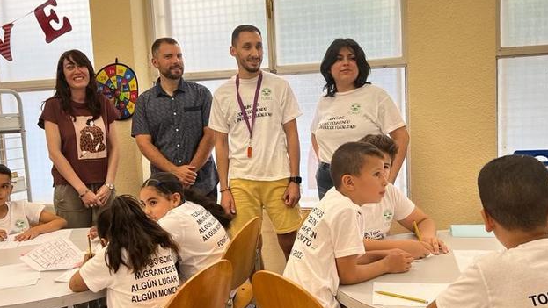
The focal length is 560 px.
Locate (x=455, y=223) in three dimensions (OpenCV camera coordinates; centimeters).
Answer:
(111, 42, 342)

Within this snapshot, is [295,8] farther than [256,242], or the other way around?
[295,8]

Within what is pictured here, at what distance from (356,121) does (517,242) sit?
5.82 feet

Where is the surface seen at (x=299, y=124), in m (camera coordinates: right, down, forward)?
(0.17, -0.20, 3.87)

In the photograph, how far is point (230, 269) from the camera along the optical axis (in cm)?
173

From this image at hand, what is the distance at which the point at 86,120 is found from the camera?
3.23 metres

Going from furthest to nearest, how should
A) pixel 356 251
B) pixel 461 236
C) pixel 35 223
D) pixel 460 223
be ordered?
pixel 460 223 → pixel 35 223 → pixel 461 236 → pixel 356 251

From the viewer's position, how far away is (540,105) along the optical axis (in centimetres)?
342

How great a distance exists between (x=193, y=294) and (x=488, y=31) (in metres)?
2.52

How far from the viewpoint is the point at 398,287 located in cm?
164

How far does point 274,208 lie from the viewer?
307 cm

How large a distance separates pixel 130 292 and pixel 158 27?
275 centimetres

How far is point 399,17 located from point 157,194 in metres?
2.14

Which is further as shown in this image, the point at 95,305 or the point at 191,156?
the point at 191,156

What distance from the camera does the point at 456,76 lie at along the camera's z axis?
10.9ft

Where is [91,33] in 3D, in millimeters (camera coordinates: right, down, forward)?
(-1291, -852, 4048)

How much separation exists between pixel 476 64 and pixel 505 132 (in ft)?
1.61

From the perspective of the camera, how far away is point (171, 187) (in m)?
2.23

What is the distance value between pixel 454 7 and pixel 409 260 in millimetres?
1995

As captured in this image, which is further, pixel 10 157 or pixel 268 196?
pixel 10 157

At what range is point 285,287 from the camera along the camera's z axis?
144cm

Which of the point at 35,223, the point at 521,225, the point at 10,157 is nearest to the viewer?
the point at 521,225

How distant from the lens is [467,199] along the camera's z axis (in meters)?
3.37
